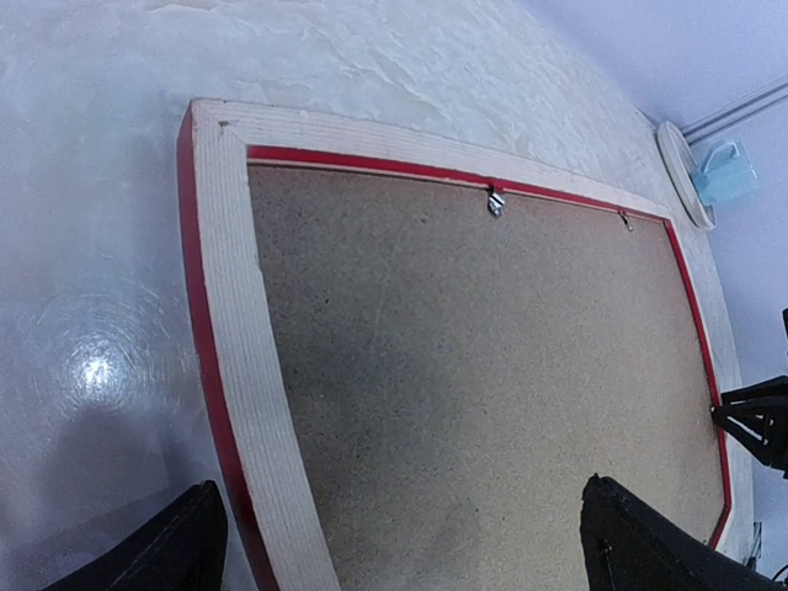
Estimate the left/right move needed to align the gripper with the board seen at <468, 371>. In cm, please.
right by 2.6
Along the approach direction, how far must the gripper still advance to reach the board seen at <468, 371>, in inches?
2.5
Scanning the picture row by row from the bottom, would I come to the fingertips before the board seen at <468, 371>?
yes
